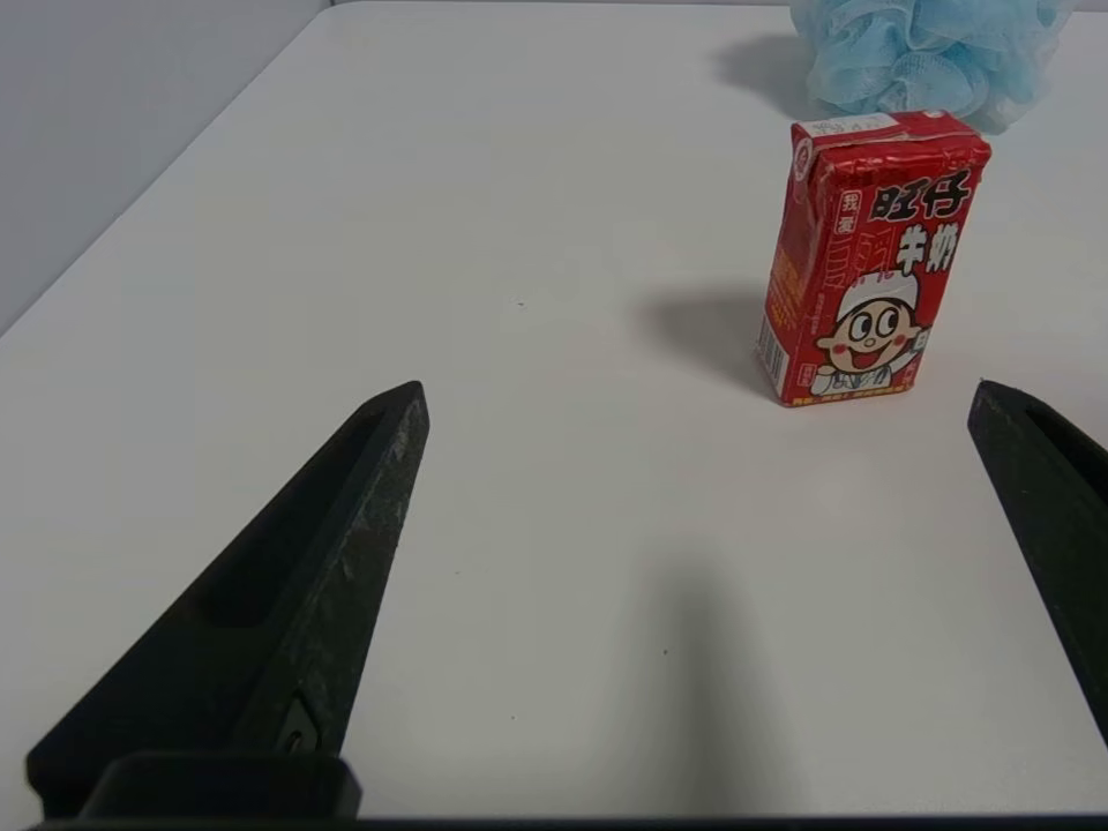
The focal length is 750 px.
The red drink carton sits 19.3 cm from the camera.
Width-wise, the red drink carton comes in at 5.0 cm.
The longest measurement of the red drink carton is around 8.8 cm.
